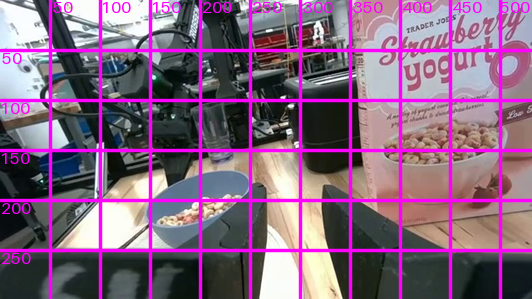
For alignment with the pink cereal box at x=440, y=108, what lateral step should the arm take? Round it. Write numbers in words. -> Right: sixteen centimetres.
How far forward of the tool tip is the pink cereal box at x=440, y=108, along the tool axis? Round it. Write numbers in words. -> Eighteen centimetres.
